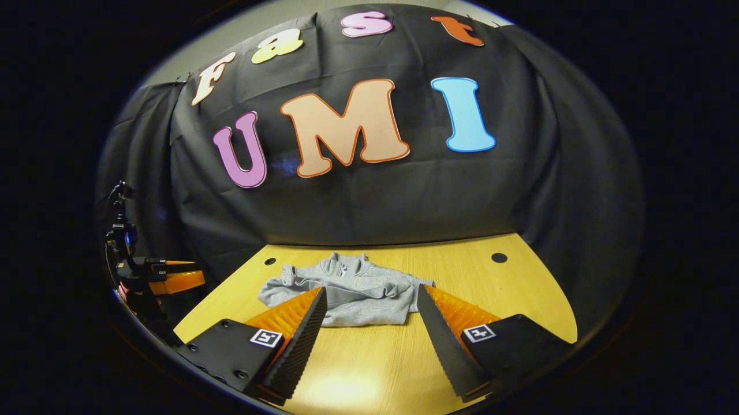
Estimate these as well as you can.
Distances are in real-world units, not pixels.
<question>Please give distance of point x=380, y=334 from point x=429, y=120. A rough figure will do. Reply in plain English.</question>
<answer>approx 663 mm</answer>
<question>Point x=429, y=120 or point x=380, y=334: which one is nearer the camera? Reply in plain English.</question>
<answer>Point x=380, y=334 is the nearer one.</answer>
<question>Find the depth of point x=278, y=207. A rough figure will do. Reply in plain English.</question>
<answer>639 mm or so.</answer>
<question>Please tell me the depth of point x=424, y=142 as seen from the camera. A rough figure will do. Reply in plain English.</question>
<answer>About 515 mm from the camera.</answer>
